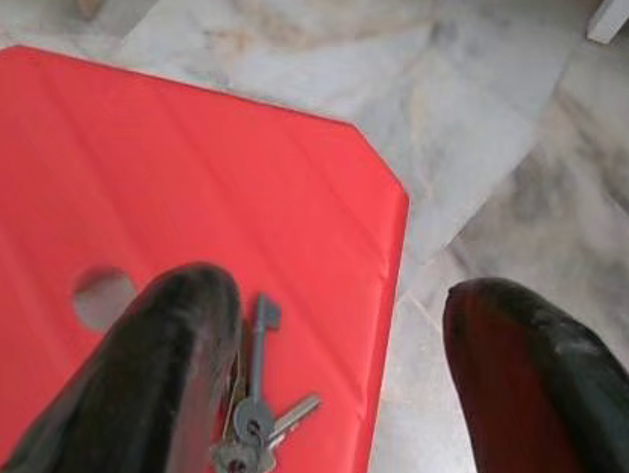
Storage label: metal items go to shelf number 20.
**Does the red plastic stool @ 17,173 fall at a range of less than 52 cm from the camera? True or false?**
true

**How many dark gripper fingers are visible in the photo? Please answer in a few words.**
Two gripper fingers.

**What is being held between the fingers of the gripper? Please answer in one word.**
Nothing

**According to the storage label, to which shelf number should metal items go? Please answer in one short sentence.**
Metal items should go to shelf number 20.

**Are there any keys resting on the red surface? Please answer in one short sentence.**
Yes, there are keys resting on the red surface.

